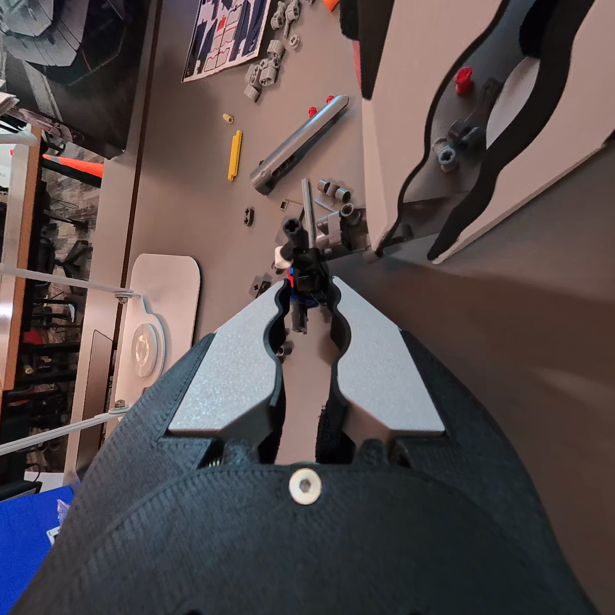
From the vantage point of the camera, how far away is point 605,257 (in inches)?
3.86

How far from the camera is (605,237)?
9.8 centimetres

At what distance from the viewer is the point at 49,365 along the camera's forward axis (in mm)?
3104

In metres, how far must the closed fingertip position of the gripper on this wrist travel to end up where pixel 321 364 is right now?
0.057

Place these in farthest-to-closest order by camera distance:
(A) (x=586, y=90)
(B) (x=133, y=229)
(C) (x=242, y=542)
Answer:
(B) (x=133, y=229) → (A) (x=586, y=90) → (C) (x=242, y=542)

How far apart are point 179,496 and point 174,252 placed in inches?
11.67

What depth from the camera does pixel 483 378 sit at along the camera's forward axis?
0.118m

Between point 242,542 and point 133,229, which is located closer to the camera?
point 242,542

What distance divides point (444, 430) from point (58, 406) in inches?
177.88

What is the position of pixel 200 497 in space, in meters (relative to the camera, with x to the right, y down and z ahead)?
(-0.020, 0.035, 0.048)

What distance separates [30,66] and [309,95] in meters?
0.389

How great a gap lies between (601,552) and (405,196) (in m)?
0.168

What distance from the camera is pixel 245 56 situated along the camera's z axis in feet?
0.742

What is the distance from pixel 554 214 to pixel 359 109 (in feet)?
0.414

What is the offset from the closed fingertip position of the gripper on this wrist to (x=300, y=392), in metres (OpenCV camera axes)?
(-0.005, 0.074, 0.027)

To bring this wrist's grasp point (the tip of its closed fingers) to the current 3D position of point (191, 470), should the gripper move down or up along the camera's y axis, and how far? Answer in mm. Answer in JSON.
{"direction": "down", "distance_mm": 50}

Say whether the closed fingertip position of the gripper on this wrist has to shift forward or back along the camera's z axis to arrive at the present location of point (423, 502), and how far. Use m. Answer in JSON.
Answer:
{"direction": "back", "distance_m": 0.105}

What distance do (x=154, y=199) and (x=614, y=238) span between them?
40.9 centimetres

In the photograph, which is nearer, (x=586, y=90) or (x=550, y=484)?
(x=586, y=90)

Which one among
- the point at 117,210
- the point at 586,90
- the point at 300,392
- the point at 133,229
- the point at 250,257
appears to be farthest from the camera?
the point at 117,210

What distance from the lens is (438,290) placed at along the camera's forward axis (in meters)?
0.132

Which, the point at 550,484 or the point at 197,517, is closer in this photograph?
the point at 197,517

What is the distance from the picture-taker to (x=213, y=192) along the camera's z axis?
0.257 meters

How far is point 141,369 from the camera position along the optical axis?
0.298 meters

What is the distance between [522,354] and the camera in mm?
111

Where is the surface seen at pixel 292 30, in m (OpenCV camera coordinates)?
(-0.012, -0.219, 0.205)

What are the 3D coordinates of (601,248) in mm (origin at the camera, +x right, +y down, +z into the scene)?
(113, -23, 99)
